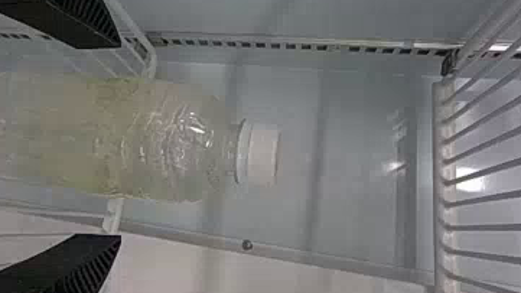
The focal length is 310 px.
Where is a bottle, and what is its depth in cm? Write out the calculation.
Position in the image: (130, 137)
Edge pixels: (121, 194), (132, 78)
Size in the image = sqrt((132 - 121)^2 + (194 - 78)^2) = 117 px
Real size: about 5.5 cm
Depth = focal length * real size / size in the image = 310 * 5.5 / 117 = 14.6 cm
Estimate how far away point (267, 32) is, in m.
0.279
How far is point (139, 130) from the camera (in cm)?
13.4
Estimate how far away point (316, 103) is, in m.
0.312
